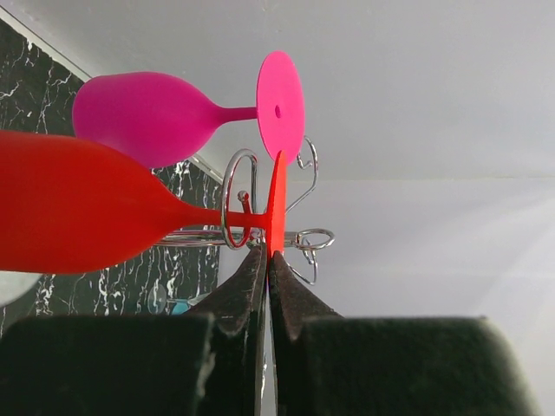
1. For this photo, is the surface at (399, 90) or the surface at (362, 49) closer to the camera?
surface at (362, 49)
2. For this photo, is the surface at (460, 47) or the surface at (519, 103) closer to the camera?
surface at (460, 47)
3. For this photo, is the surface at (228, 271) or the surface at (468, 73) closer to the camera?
surface at (468, 73)
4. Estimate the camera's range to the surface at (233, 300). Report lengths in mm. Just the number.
88
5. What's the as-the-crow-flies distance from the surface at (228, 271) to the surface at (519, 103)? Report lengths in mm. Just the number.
763
